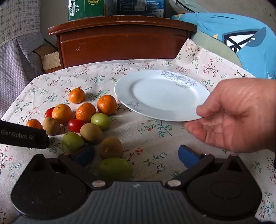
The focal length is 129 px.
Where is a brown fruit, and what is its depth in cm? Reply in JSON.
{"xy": [111, 147], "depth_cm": 13.2}
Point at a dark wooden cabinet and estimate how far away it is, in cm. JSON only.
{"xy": [121, 43], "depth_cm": 35.9}
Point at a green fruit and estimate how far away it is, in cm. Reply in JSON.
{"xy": [115, 169], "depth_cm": 11.2}
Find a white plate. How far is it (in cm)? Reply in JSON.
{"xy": [162, 95], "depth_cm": 25.1}
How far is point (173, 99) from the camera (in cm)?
24.0
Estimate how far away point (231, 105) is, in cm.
9.8
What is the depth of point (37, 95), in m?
0.26
